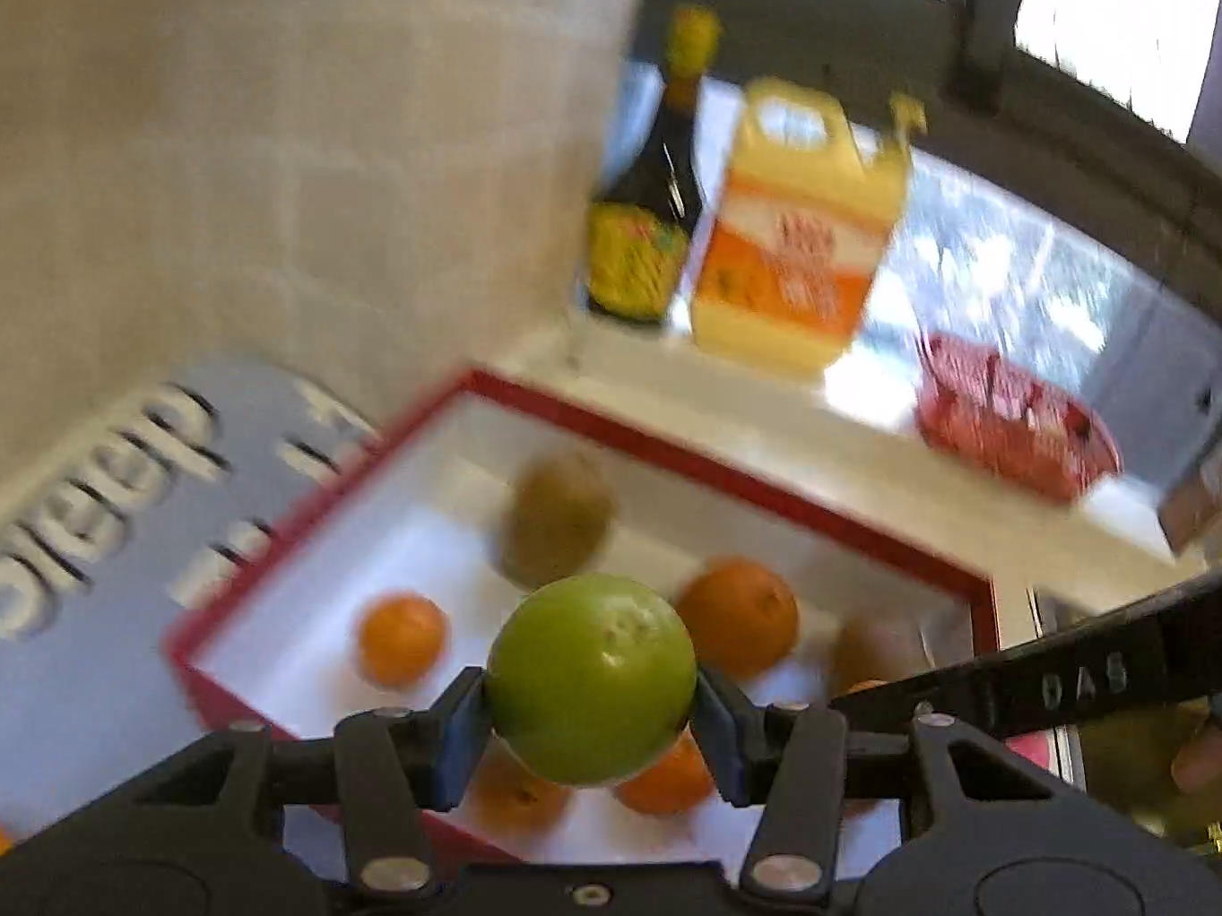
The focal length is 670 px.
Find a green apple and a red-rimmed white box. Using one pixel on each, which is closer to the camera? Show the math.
Green apple: at (589, 667), depth ≈ 12.7 cm
Red-rimmed white box: at (410, 517), depth ≈ 34.8 cm
Comparison: 12.7 < 34.8
Closer to the camera: green apple
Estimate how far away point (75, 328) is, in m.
0.294
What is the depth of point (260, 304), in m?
0.338
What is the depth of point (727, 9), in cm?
39.5
